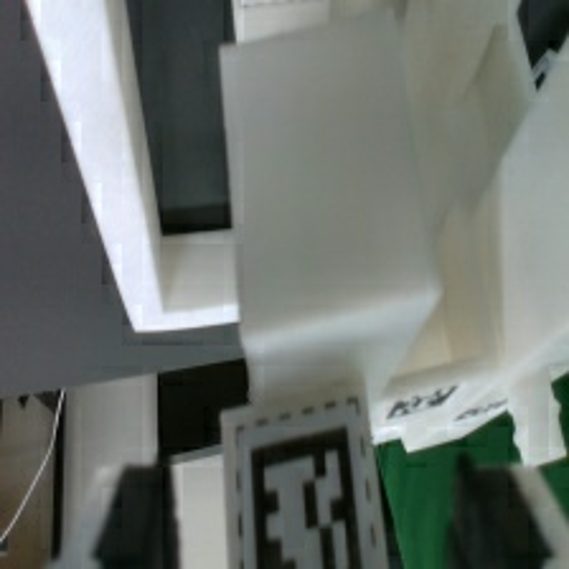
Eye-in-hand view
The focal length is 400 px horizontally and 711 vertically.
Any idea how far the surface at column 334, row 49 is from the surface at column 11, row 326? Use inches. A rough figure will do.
About 12 in.
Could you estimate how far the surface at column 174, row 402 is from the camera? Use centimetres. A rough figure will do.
Depth: 221 cm.
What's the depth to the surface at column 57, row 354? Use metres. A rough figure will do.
The surface at column 57, row 354 sits about 0.34 m away.
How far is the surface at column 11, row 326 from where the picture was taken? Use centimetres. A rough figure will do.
About 30 cm.
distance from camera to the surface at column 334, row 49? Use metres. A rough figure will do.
Its depth is about 0.07 m.
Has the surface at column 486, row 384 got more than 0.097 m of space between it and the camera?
Yep.
